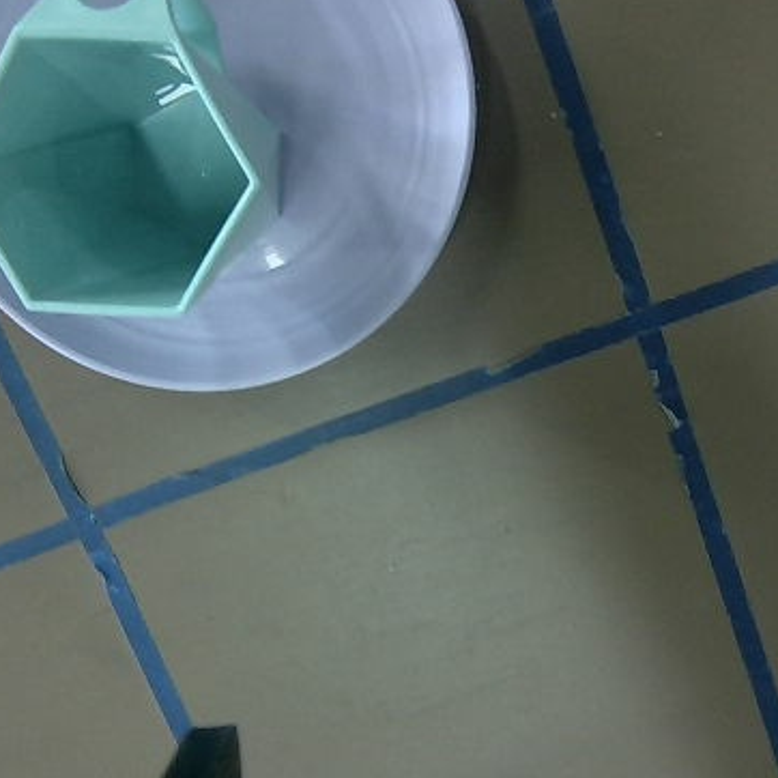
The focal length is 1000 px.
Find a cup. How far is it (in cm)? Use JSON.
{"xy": [112, 192], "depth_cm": 35.8}
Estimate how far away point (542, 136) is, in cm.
37.6
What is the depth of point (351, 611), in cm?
42.1
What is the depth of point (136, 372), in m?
0.373
